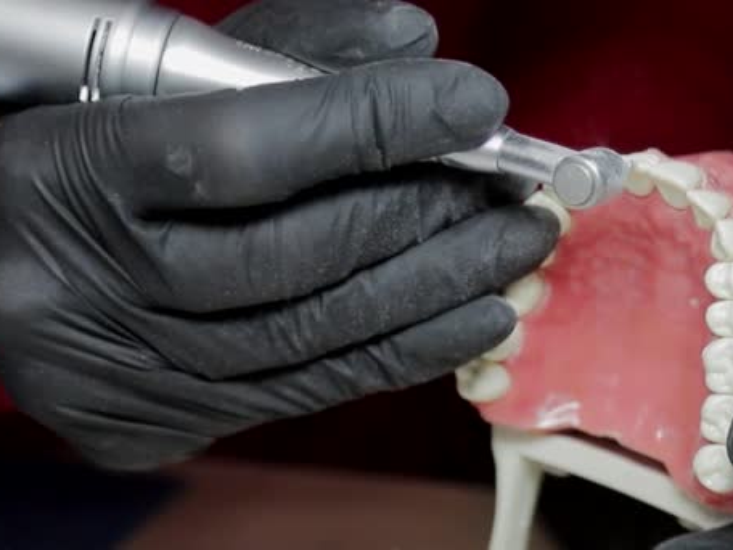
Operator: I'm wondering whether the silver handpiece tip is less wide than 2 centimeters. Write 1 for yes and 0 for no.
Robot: 1
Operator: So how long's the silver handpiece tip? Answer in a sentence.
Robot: The length of the silver handpiece tip is about 1.3 centimeters.
